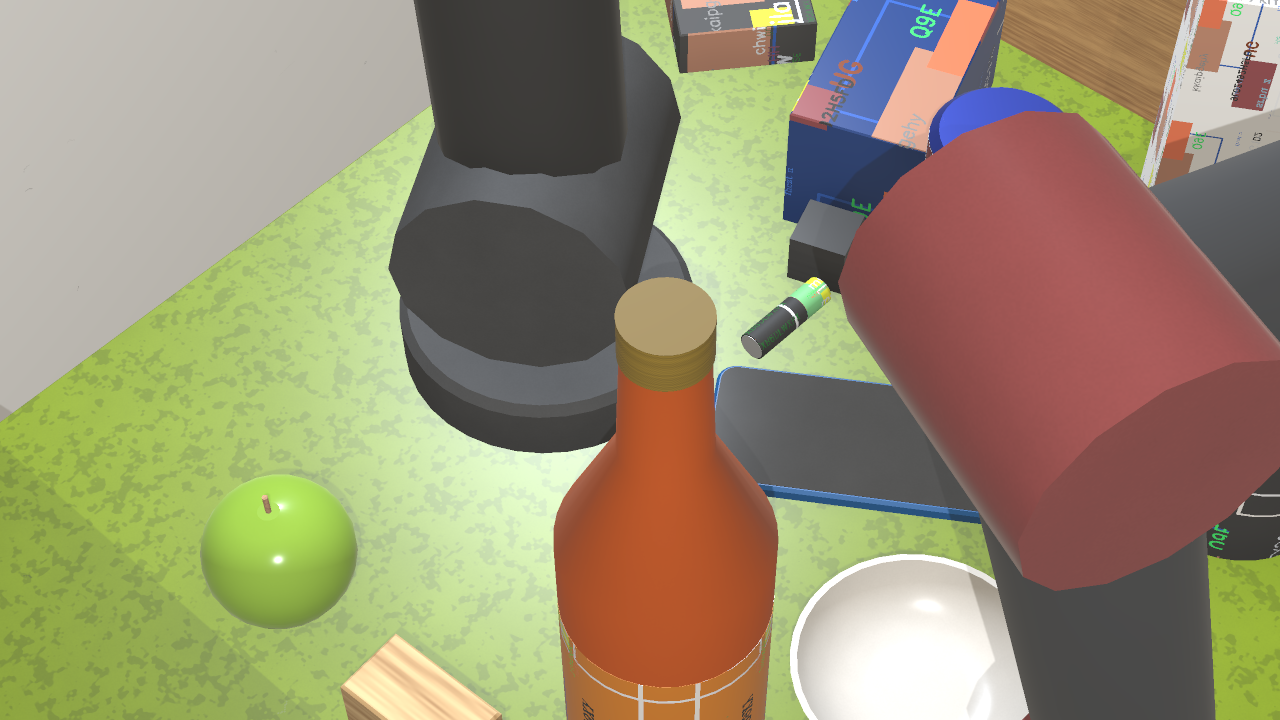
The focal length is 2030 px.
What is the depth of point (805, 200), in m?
1.008
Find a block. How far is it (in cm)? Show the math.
Location: (822, 243)
Opposite edges: (811, 277), (834, 207)
Size in the image = √((834 − 811)² + (277 − 207)²) = 74 px
Physical size ≈ 3.6 cm
Depth = focal length × physical size ÷ size in the image = 2030 × 3.6 ÷ 74 = 98.8 cm
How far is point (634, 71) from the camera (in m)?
0.886
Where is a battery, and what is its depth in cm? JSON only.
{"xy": [786, 318], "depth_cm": 96.8}
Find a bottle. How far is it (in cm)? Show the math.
Location: (665, 537)
Opposite edges: (563, 498), (767, 498)
Size in the image = 767 − 563 = 204 px
Physical size ≈ 6.8 cm
Depth = focal length × physical size ÷ size in the image = 2030 × 6.8 ÷ 204 = 67.7 cm
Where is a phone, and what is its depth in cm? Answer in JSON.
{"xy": [834, 444], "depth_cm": 92.8}
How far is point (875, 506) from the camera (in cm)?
91.1
